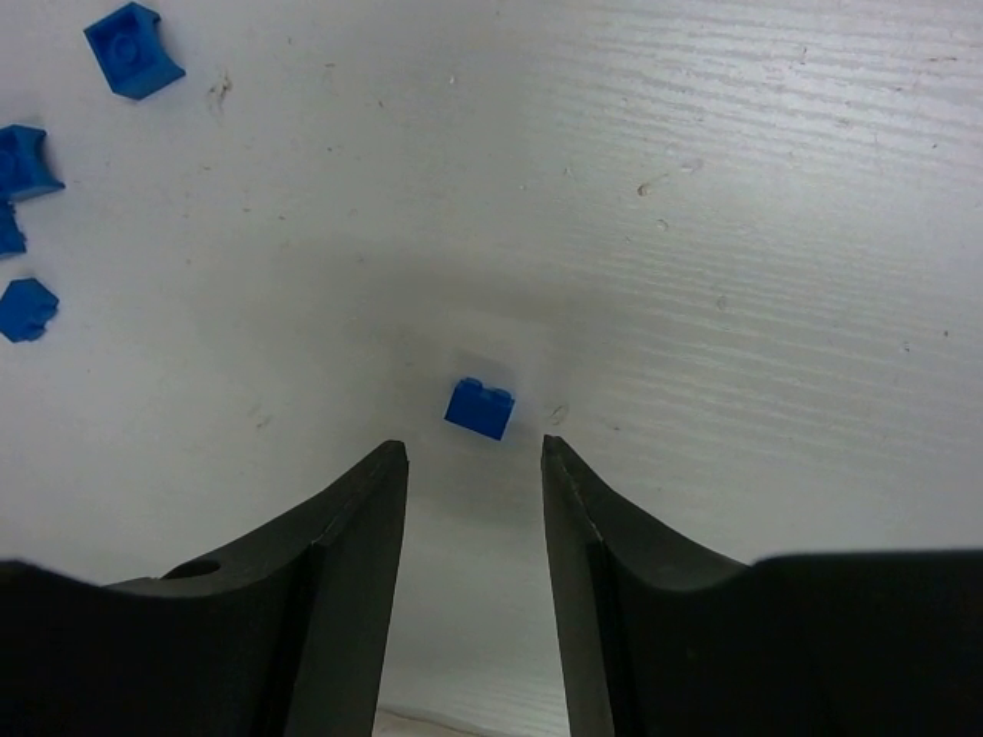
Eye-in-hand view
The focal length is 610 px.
Q: Distance from the jaw tips to the blue lego near 479,409 along the approach axis? Roughly is fine. Tell me briefly.
A: Around 13 mm to go.
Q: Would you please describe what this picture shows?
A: Two dark gripper fingers reach over a pale, marked surface toward a small blue toy brick, with more blue pieces along the left side.
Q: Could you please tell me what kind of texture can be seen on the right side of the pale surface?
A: Fine, wavy, roughly horizontal lines
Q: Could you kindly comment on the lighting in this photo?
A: The lighting is uneven, with a brighter sheen toward the upper right and a soft shadow around the middle.
